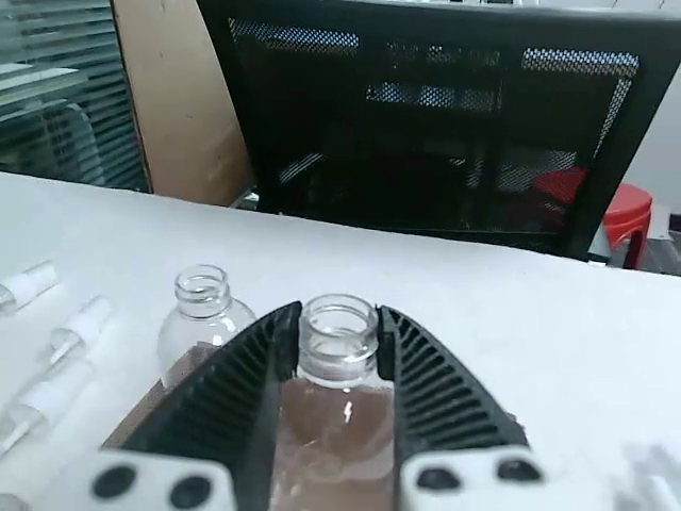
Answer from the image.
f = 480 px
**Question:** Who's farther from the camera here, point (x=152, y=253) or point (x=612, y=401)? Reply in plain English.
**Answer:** I think point (x=152, y=253).

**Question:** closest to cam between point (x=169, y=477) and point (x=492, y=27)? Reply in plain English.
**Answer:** Point (x=169, y=477) sits closer.

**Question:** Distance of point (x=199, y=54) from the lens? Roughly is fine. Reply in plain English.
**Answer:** Close to 1051 mm.

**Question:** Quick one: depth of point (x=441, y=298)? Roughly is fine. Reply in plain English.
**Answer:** The depth is 346 mm.

